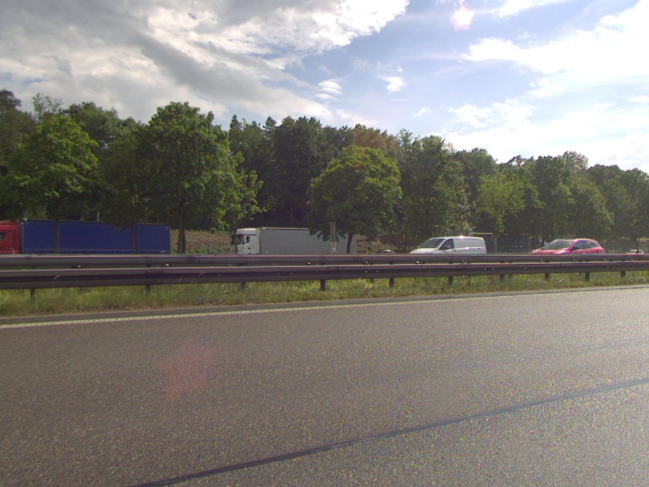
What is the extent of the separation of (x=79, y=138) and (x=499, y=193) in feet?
136

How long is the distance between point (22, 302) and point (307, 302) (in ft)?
17.3

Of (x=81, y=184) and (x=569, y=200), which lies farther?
(x=569, y=200)

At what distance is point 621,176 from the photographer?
77542mm

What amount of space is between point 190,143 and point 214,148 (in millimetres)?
1721

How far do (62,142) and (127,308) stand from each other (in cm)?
2747

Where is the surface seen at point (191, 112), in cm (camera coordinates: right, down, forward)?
(-979, -924, 3933)

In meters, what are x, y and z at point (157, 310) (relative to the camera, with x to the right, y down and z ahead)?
(-3.05, 1.17, 9.86)

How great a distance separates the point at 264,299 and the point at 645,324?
674 cm

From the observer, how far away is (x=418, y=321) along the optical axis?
8.76 metres

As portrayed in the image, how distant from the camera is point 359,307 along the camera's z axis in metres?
10.1

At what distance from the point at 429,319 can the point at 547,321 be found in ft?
6.46

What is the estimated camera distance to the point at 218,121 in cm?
3851

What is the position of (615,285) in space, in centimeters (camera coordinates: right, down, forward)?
(807, 110, 1544)

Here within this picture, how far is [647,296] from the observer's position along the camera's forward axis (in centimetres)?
1296

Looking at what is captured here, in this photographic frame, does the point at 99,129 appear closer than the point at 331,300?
No

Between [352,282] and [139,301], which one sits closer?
[139,301]

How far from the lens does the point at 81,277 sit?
949 centimetres

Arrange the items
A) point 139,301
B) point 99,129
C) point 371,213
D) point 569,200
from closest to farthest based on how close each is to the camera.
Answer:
1. point 139,301
2. point 371,213
3. point 99,129
4. point 569,200

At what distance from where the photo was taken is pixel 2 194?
3141 centimetres

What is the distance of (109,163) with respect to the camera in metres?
37.3

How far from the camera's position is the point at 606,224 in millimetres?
65897

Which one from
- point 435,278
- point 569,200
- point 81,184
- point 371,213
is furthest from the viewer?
point 569,200
